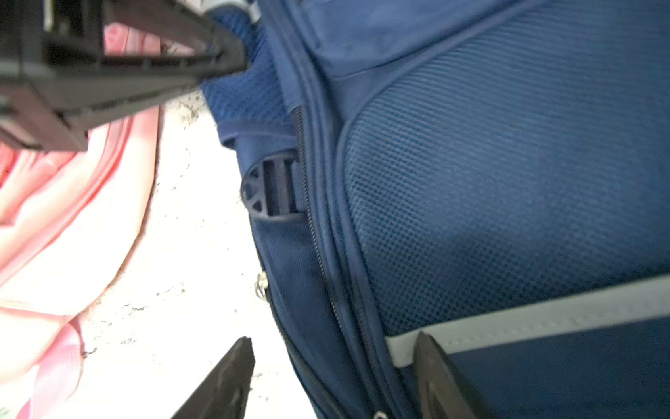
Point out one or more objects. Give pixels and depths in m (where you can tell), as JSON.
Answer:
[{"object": "blue mesh side fabric", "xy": [247, 91]}, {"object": "zipper track", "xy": [322, 260], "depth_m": 0.123}]

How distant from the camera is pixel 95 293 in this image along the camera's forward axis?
193 mm

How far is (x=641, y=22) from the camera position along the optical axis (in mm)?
87

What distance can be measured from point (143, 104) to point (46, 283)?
5.95 inches

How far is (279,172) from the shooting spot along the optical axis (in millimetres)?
134

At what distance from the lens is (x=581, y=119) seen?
9.0 cm

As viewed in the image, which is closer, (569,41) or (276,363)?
(569,41)

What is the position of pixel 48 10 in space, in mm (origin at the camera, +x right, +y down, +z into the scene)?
(-90, -58, 83)

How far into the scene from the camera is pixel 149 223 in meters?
0.209

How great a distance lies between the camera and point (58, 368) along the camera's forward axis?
0.688ft

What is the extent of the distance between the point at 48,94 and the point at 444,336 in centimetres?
16.5

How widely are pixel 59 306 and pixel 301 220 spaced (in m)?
0.189

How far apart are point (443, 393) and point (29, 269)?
25.4 centimetres

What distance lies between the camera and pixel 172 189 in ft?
0.673

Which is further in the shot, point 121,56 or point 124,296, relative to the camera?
point 124,296

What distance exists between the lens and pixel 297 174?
133 millimetres

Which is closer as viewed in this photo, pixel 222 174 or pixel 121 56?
pixel 121 56

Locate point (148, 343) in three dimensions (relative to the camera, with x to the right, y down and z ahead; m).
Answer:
(-0.134, 0.090, 0.193)
